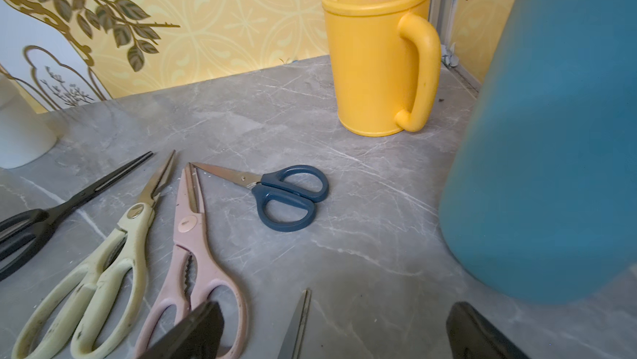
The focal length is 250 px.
Q: Identify whether the long pale-pink plastic scissors at (189, 218) is left or right of the gripper in the image.
A: left
Q: Fingertips: closer than 20 centimetres to the black scissors at (36, 222)?
A: no
Q: The long pale-pink plastic scissors at (189, 218) — how far ahead of the fingertips along the approach axis? A rough figure will do.
A: about 13 centimetres
